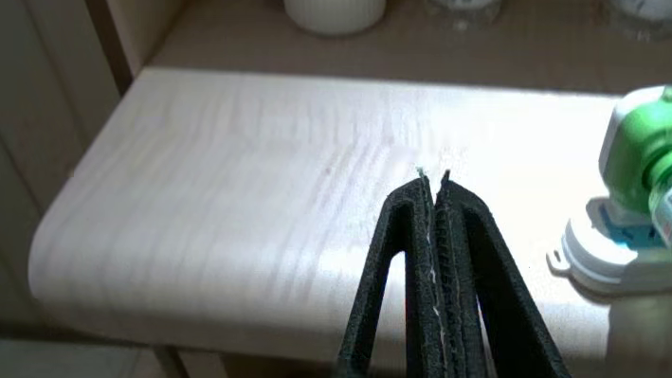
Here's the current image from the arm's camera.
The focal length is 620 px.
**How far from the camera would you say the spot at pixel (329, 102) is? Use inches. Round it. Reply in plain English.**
The range from the camera to the spot at pixel (329, 102) is 19 inches.

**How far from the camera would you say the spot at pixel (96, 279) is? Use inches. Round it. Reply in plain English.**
The range from the camera to the spot at pixel (96, 279) is 15 inches.

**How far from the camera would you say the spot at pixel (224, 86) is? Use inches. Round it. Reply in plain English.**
The range from the camera to the spot at pixel (224, 86) is 20 inches.

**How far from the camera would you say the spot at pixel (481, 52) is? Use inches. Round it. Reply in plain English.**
The range from the camera to the spot at pixel (481, 52) is 20 inches.

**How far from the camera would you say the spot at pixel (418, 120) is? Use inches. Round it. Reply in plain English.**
The range from the camera to the spot at pixel (418, 120) is 18 inches.

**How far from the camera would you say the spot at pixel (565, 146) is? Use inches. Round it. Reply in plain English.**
The range from the camera to the spot at pixel (565, 146) is 17 inches.

